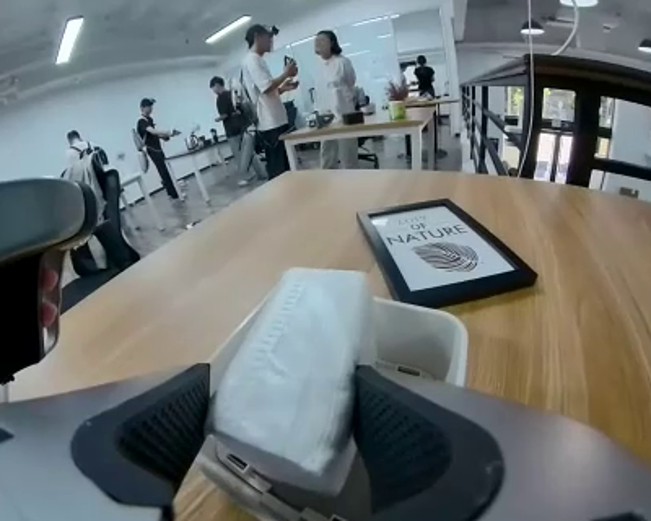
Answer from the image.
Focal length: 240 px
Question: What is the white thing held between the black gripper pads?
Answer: a pack of tissues

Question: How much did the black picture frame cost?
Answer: can't tell from the photo

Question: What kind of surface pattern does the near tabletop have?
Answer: woodgrain

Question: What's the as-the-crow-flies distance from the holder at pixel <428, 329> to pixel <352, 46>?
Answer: Around 17.4 ft, point to point.

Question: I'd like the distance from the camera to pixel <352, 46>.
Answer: The depth is 12.1 ft.

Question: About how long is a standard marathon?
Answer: about 42 kilometers

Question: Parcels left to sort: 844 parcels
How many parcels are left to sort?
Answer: 844 parcels

